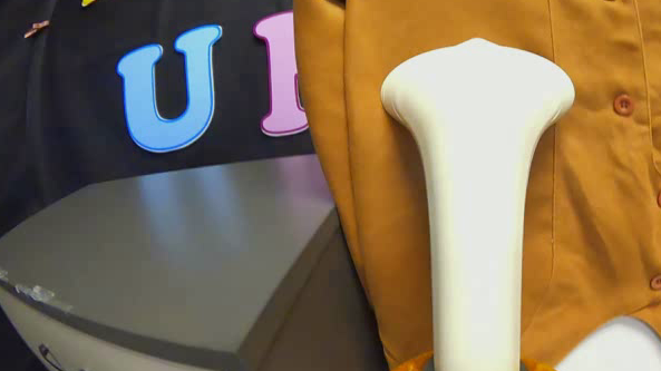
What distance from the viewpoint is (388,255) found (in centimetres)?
21.7

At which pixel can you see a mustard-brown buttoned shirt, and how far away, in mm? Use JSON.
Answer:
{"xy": [639, 67], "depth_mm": 174}

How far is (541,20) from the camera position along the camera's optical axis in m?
0.192

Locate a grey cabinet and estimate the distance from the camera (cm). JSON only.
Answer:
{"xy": [182, 255], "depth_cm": 19.9}

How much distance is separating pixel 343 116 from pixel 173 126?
77.5 cm

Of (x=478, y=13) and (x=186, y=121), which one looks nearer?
(x=478, y=13)

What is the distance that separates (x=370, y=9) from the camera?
0.729 ft

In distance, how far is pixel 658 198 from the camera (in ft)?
0.600

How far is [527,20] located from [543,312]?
23.5 cm

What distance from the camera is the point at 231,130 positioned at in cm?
85.2

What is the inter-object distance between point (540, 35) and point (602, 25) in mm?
49

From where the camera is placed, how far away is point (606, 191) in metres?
0.189

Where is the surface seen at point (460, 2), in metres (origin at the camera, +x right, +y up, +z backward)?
(0.074, 0.144, -0.209)

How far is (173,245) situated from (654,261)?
13.52 inches

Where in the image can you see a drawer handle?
(66, 368)

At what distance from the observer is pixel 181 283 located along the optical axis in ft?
0.541

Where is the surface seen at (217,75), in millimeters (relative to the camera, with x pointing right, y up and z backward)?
(-295, 293, -824)

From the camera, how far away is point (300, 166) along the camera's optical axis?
36.2cm

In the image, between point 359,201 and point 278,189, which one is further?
point 278,189

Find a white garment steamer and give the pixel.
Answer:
(477,212)
